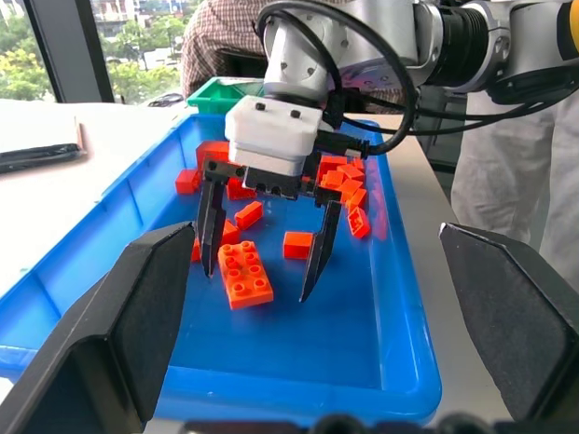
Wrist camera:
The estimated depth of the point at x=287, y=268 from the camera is 30 centimetres.
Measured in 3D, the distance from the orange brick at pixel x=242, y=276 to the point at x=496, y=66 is 24 centimetres.
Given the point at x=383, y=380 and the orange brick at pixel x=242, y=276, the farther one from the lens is the orange brick at pixel x=242, y=276.
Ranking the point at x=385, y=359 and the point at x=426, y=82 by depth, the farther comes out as the point at x=426, y=82.
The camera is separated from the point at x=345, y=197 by 37 centimetres.
